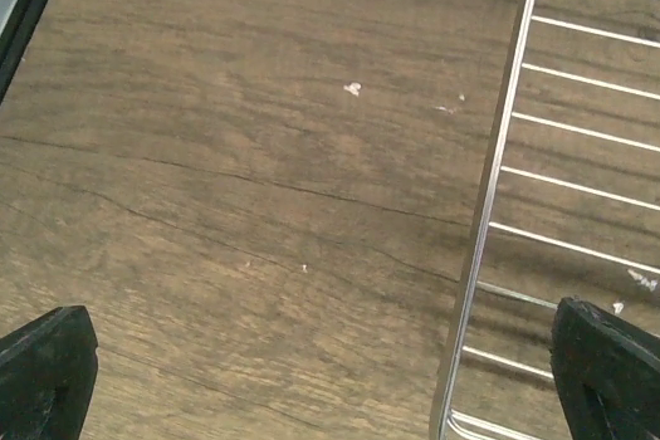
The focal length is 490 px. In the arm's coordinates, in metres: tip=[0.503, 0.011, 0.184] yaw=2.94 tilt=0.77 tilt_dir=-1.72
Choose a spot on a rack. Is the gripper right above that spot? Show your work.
Rack: at (639, 203)
Spot straight below the gripper: (340, 329)
Offset right in the picture ≈ 0.163 m
Offset up in the picture ≈ 0.063 m
Picture right, in the arm's axes = (cos(yaw), sin(yaw)) = (cos(2.94), sin(2.94)) = (-0.980, 0.200)
Picture up, in the arm's axes = (-sin(yaw), cos(yaw)) = (-0.200, -0.980)
Move = offset right * picture right + offset up * picture up = 0.163 * (-0.980, 0.200) + 0.063 * (-0.200, -0.980) = (-0.172, -0.029) m
Target = tip + move = (0.503, 0.011) + (-0.172, -0.029) = (0.331, -0.018) m
Length of the move = sqrt((-0.172)^2 + (-0.029)^2) = 0.174 m
Lined up (within 0.02 m)? 0.174 >= 0.02, so no
